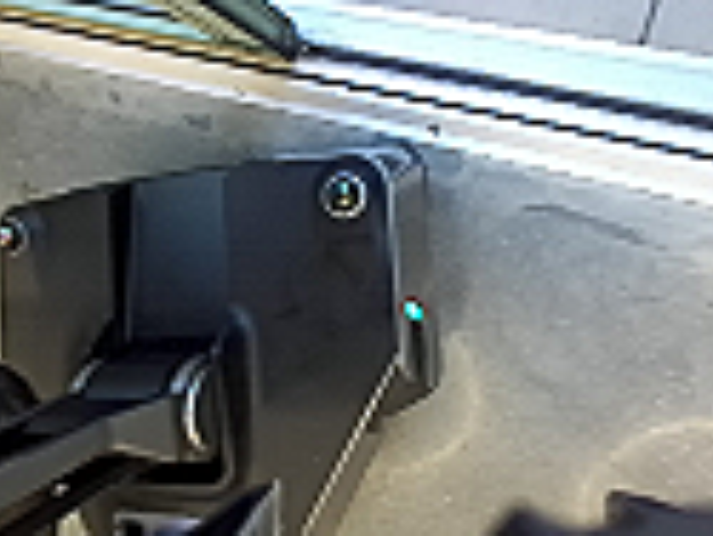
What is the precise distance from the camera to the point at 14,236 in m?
0.809

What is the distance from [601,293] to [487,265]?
0.178m

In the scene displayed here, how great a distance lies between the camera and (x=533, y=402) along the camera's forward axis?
842 millimetres

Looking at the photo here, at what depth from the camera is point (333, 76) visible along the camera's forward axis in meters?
0.872

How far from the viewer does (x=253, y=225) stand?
663 mm

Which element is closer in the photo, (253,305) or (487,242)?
(253,305)

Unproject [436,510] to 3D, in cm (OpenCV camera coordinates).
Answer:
(14.4, 43.6, 92.0)

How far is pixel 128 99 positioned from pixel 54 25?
0.216 metres

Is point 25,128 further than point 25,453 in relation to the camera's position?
Yes

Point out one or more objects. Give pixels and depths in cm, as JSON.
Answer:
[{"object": "sill", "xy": [539, 122], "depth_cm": 77.6}]

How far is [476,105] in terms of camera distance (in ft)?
2.624

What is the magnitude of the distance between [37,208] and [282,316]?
1.471 feet

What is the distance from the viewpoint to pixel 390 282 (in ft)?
1.955

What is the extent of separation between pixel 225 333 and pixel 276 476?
0.184 metres

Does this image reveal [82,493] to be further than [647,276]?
No

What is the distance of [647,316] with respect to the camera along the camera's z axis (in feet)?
2.516

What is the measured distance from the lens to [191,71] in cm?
94.3

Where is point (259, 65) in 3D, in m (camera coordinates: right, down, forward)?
(-0.169, -0.355, 0.909)
